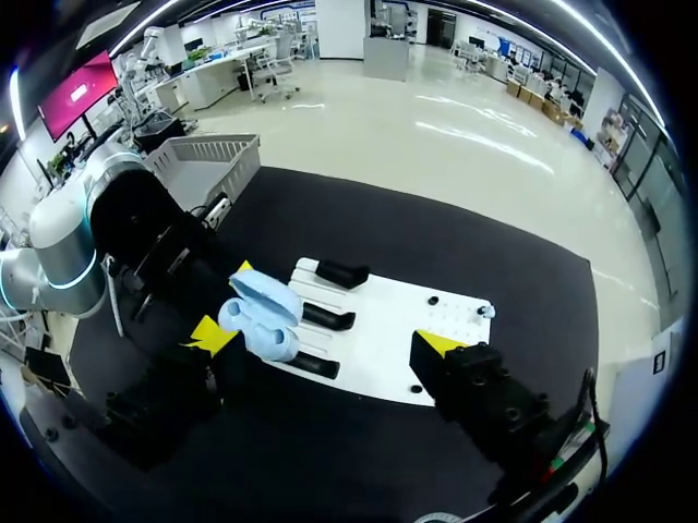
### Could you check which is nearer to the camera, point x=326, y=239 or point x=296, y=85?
Point x=326, y=239.

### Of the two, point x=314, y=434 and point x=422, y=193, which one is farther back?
Point x=422, y=193.

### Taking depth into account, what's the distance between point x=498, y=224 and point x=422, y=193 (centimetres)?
Approx. 118.8 centimeters.

